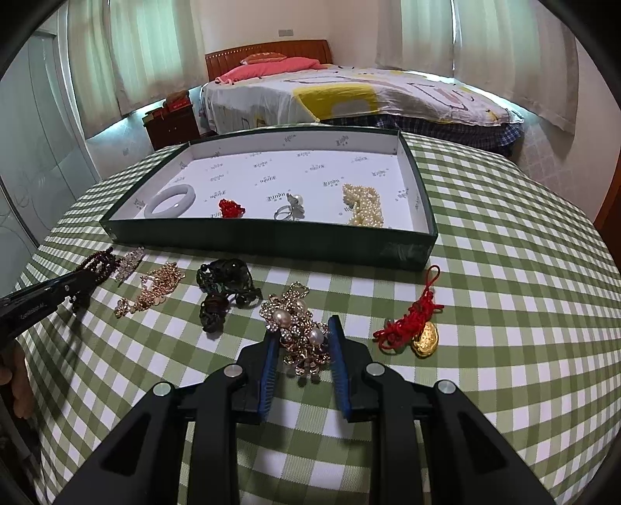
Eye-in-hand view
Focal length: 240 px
(1) Tell me the distance from the camera to pixel (226, 299).
Solution: I'd estimate 146mm.
(2) Depth of pixel (148, 129) from the viewer?
Solution: Pixel (148, 129) sits about 1467mm away.
(3) i need the depth for pixel (246, 368)
Solution: Around 79mm.
(4) distance camera pixel (261, 336)
Solution: Its depth is about 135mm.
(5) How far away does pixel (235, 112) sit from the point where this was shot?
Solution: It's about 798mm away.
(6) Which one is farther, camera-wise: pixel (414, 314) or pixel (254, 305)?
Solution: My answer is pixel (254, 305).
(7) So how far is pixel (254, 305) from pixel (148, 129)?
Solution: Approximately 2198mm.
